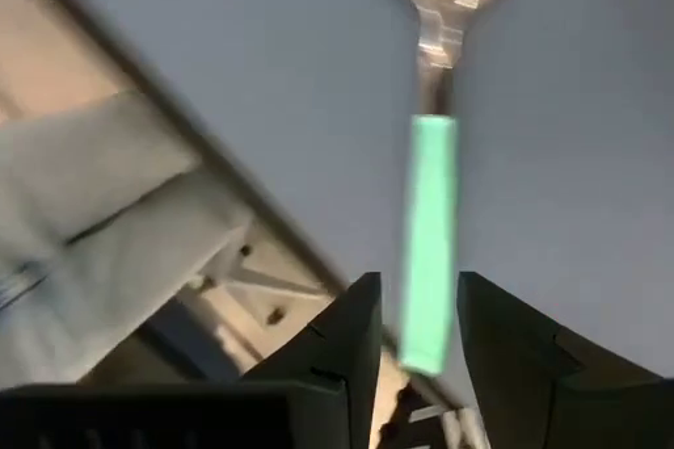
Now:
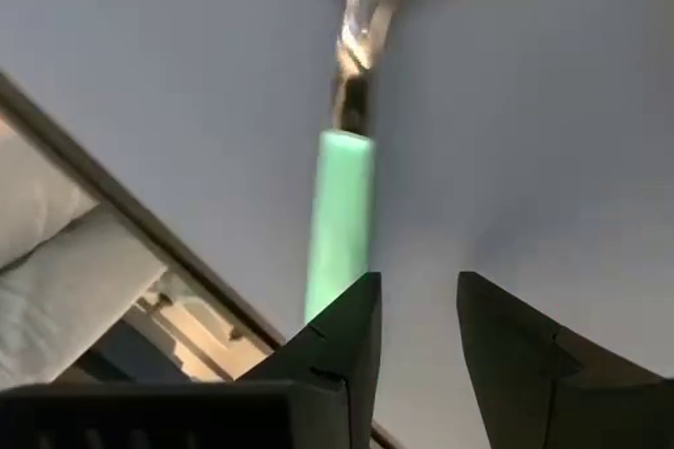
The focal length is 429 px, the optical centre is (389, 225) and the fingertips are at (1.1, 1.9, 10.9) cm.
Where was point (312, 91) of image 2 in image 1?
[402, 84]
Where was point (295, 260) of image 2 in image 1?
[389, 225]
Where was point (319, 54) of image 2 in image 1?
[404, 57]
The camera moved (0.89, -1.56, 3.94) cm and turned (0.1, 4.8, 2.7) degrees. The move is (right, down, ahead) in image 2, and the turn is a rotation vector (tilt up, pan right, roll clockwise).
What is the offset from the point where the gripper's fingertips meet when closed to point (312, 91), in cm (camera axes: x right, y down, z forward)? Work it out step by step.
Match in image 1: (402, 84)
Lens distortion: small
Corrected for the turn = (402, 84) rotated by (-0.1, -4.8, -2.7) degrees = (359, 85)
Shift in x = 359 − 312 = 47 px
Pixels from centre = 359 − 389 = -30 px
Depth = (focal length × move right − pixels from centre × move ahead) / shift = (429 × 0.89 − (-30) × 3.94) / 47 = (381.81 − (-118.2)) / 47 = 500.01 / 47 = 10.6 cm
Right of the camera = (x − centre x) × depth / focal length = (312 − 389) × 10.6 / 429 = -1.9 cm
Down from the camera = (y − centre y) × depth / focal length = (91 − 225) × 10.6 / 429 = -3.3 cm
From the fingertips = (right, down, depth) − fingertips = (-1.9, -3.3, 10.6) − (1.1, 1.9, 10.9) = (-3.0, -5.2, -0.3) cm
If I closed now, would that point be between the fingertips? no
